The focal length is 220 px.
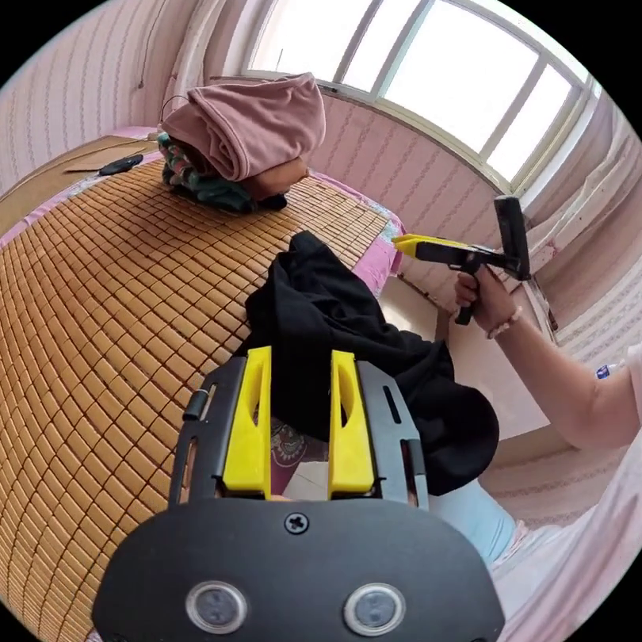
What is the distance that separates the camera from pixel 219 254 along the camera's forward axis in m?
0.391

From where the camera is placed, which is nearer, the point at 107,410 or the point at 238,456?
the point at 238,456

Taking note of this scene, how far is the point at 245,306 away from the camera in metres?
0.337

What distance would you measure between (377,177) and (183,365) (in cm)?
147.4

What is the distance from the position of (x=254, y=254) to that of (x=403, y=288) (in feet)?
4.651

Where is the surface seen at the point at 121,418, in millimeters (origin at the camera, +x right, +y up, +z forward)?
(-241, -111, 184)

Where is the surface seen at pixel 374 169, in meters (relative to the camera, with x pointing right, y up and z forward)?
(0.340, 0.943, 1.206)

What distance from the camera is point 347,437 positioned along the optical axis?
7.2cm

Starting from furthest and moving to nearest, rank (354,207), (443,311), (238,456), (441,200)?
(443,311) → (441,200) → (354,207) → (238,456)

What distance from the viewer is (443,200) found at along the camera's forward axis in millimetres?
1167

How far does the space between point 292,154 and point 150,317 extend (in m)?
0.465

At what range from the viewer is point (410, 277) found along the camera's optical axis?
1640mm

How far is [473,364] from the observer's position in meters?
1.125

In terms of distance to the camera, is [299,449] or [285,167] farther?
[285,167]

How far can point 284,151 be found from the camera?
0.426m

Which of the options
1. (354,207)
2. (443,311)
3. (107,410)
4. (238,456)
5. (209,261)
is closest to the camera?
(238,456)

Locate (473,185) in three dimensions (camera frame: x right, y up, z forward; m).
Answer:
(0.900, 0.821, 1.021)

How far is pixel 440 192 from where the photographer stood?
1.143 meters

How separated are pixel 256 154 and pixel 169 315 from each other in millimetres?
350

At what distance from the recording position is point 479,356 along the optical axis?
1114 mm

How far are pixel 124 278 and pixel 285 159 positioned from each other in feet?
1.376

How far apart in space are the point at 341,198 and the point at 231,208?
1.388 feet

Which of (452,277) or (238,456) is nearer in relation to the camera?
(238,456)
